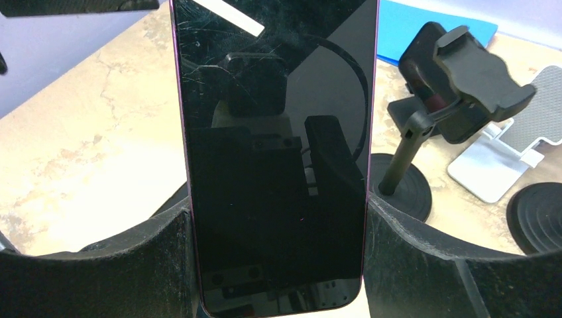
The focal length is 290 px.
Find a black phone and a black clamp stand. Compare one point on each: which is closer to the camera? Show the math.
Black phone: pixel (276, 56), depth ≈ 10.2 cm
Black clamp stand: pixel (484, 86), depth ≈ 21.2 cm
Depths: 10.2 < 21.2
Answer: black phone
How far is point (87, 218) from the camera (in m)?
0.372
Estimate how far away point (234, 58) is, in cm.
10.1
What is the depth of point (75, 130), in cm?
45.1
